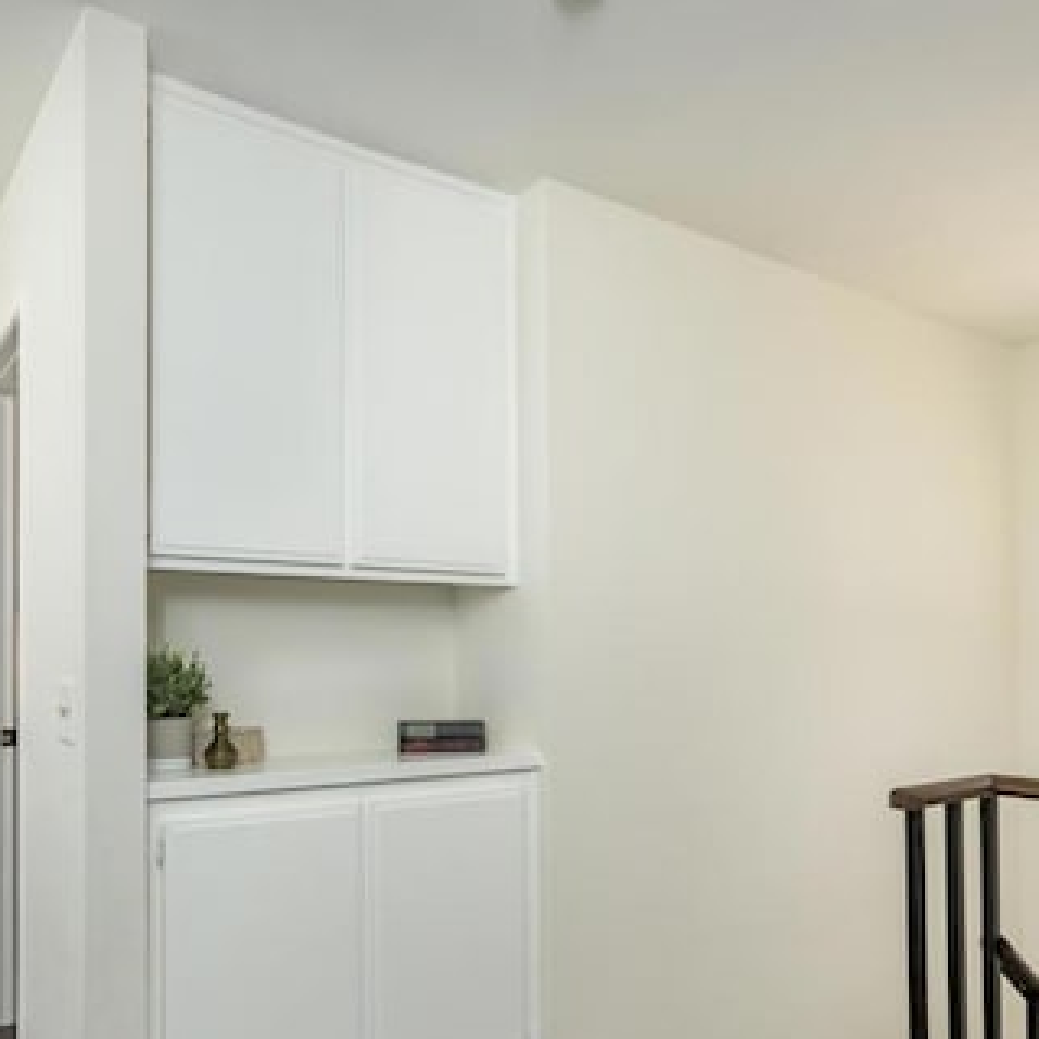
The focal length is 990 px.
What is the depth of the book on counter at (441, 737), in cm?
278.8
